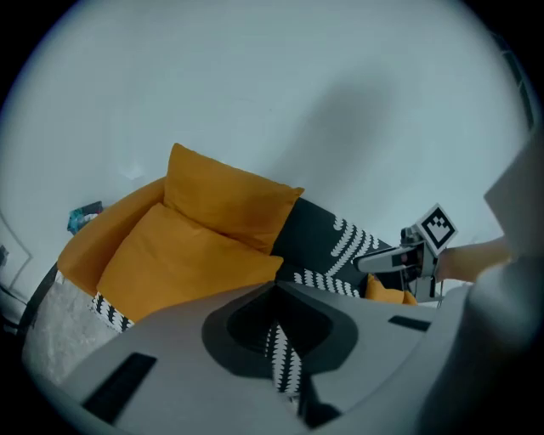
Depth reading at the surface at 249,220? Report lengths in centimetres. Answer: 40.7 centimetres
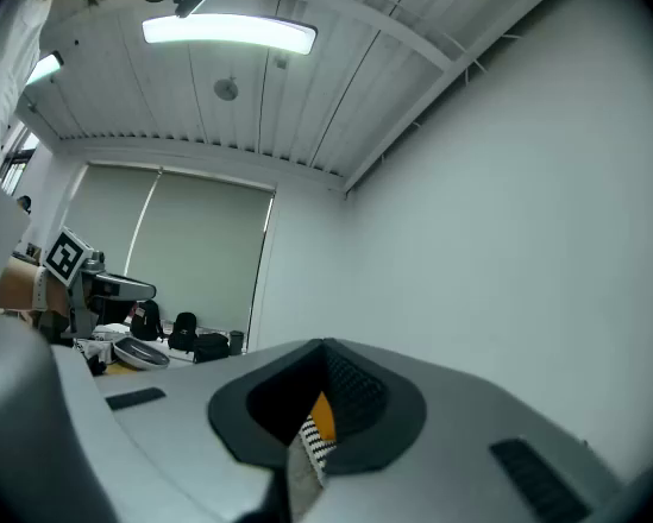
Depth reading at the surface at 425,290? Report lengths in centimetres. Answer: 106.7 centimetres
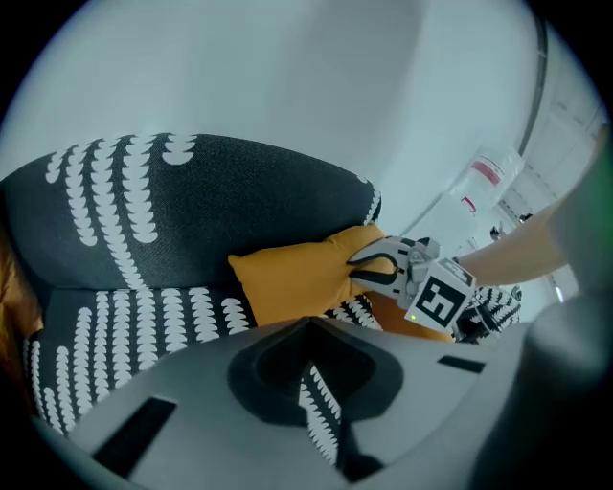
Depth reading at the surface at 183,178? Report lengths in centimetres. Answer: 15.6 centimetres
